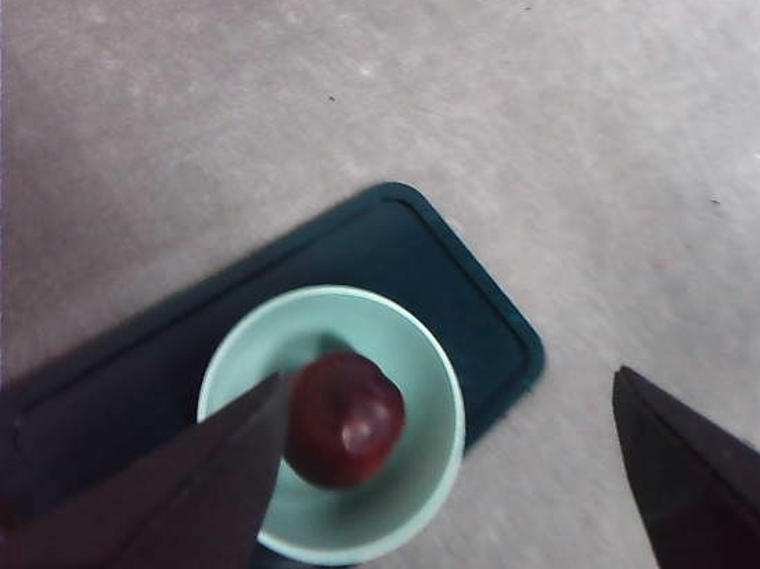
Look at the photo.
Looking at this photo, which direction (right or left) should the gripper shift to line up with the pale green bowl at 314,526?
left
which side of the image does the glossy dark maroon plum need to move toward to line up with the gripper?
right
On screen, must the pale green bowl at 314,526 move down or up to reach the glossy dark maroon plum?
up
